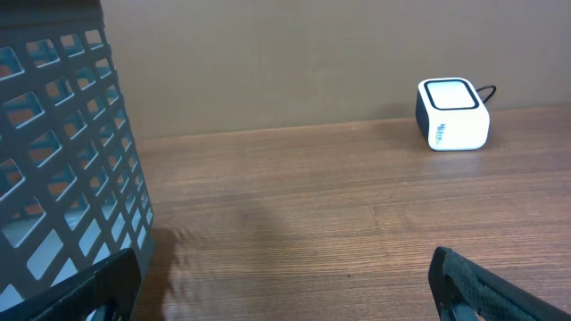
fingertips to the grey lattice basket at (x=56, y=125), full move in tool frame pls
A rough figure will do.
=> left by 137 mm / up by 16 mm / forward by 93 mm
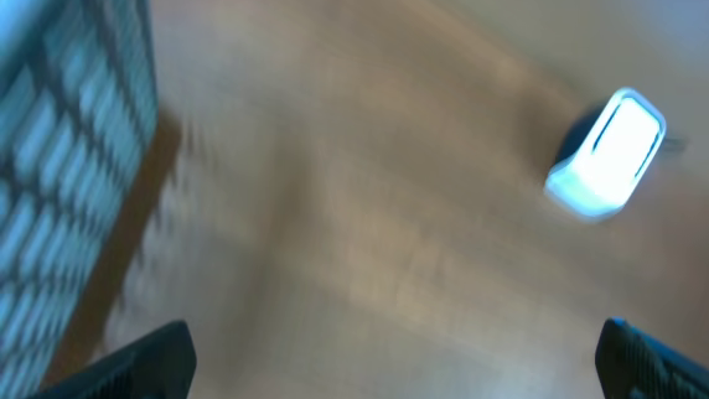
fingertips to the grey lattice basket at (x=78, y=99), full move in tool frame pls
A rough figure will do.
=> left by 139 mm / up by 35 mm / forward by 105 mm
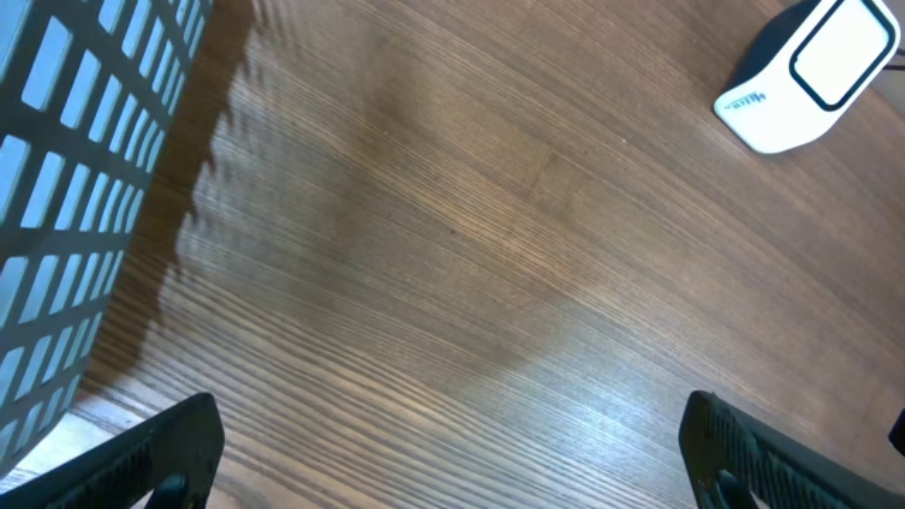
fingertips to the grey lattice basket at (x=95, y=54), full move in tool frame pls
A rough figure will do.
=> left by 124 mm / up by 66 mm / forward by 101 mm
